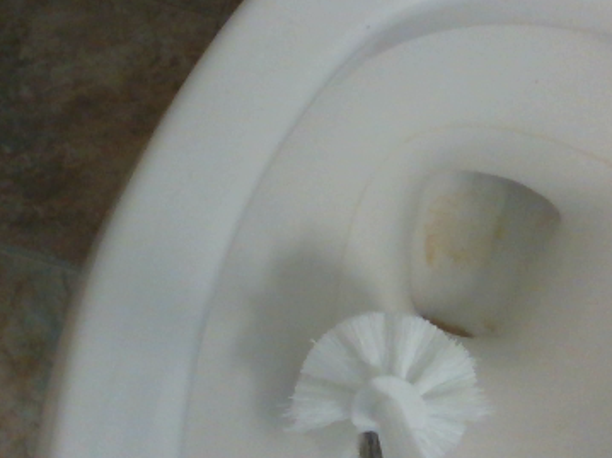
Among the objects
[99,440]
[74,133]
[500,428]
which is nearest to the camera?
[99,440]

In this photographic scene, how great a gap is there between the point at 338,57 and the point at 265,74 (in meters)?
0.025

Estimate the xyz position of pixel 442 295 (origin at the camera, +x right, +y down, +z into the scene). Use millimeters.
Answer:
(75, 36, 577)

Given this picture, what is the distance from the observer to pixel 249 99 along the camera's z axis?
1.049 ft

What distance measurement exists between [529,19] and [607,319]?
20.9cm

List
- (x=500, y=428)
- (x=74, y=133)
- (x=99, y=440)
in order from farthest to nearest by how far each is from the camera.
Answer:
1. (x=74, y=133)
2. (x=500, y=428)
3. (x=99, y=440)

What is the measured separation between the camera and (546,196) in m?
0.561

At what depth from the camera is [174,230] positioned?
0.312 meters

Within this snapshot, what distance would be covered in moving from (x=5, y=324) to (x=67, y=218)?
3.01 inches

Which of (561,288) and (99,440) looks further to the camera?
(561,288)

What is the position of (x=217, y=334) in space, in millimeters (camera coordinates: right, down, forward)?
(-32, 39, 378)

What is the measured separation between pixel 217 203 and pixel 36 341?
37.3cm

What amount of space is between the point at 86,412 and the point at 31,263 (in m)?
0.367

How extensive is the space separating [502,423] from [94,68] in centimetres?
34.4

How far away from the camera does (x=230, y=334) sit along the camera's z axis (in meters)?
0.385

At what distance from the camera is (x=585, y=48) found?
0.438 metres

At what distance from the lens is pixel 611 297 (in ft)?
1.764

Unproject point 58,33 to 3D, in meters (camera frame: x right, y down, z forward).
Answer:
(-0.162, -0.129, 0.666)

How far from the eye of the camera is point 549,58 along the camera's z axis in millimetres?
446

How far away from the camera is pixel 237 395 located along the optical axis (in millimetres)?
392

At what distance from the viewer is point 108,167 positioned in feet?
2.185

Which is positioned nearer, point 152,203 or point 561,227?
point 152,203

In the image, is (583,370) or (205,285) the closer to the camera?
(205,285)
